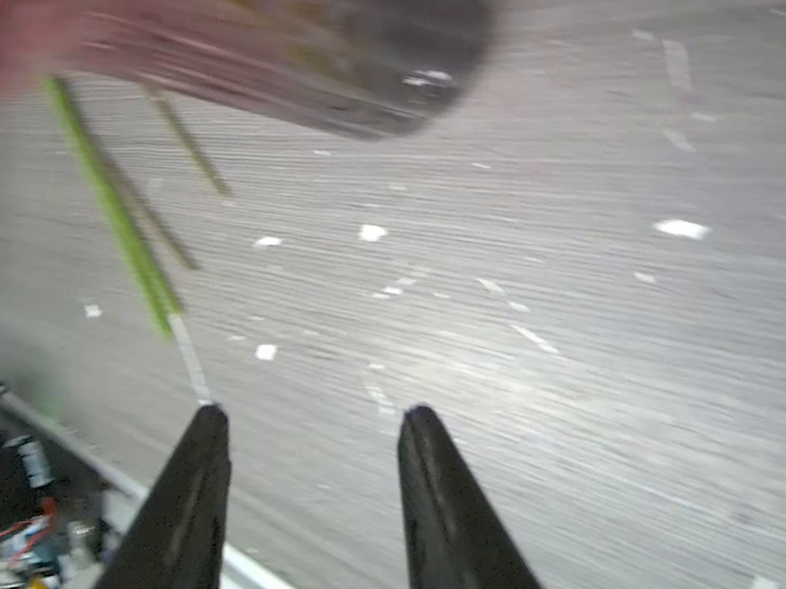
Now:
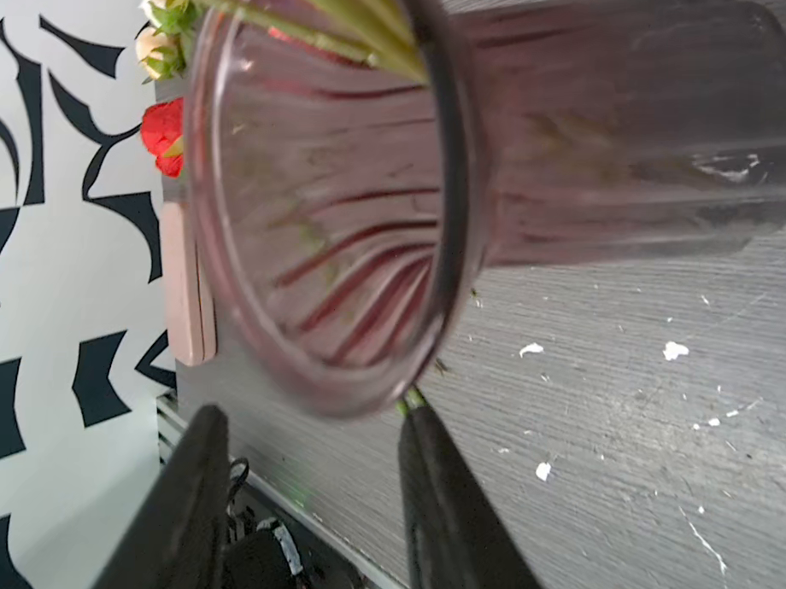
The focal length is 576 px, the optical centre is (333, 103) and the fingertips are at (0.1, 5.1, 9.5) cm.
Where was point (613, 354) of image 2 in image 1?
[328, 240]
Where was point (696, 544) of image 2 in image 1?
[369, 395]
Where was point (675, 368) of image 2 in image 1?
[370, 247]
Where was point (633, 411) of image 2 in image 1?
[336, 288]
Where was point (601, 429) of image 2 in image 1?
[311, 307]
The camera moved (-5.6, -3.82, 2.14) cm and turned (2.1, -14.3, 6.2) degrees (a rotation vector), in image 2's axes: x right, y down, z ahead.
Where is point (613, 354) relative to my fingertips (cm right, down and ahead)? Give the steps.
Same point in image 1: (328, 240)
Lens distortion: small
With the camera's turn undone = (328, 240) rotated by (-2.1, 14.3, -6.2) degrees = (492, 259)
Shift in x = 492 - 613 = -121 px
Pixels from centre = 492 - 333 = 159 px
Depth = (focal length · move right - pixels from centre · move ahead) / shift = (576 · (-5.6) - 159 · 2.14) / (-121) = (-3225.6 - 340.26) / (-121) = -3565.86 / (-121) = 29.5 cm
Right of the camera ≈ 14.4 cm
Down from the camera ≈ 12.1 cm
From the fingertips = (right, down, depth) - fingertips = (14.4, 12.1, 29.5) - (0.1, 5.1, 9.5) = (14.3, 7.0, 20.0) cm
Would closing now pinch that exact spot? no
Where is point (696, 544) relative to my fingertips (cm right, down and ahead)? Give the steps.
Same point in image 1: (369, 395)
Lens distortion: small
With the camera's turn undone = (369, 395) rotated by (-2.1, 14.3, -6.2) degrees = (557, 425)
Shift in x = 557 - 696 = -139 px
Pixels from centre = 557 - 333 = 224 px
Depth = (focal length · move right - pixels from centre · move ahead) / shift = (576 · (-5.6) - 224 · 2.14) / (-139) = (-3225.6 - 479.36) / (-139) = -3704.96 / (-139) = 26.7 cm
Right of the camera ≈ 17.0 cm
Down from the camera ≈ 19.2 cm
From the fingertips = (right, down, depth) - fingertips = (17.0, 19.2, 26.7) - (0.1, 5.1, 9.5) = (16.9, 14.1, 17.2) cm
Would closing now pinch that exact spot? no
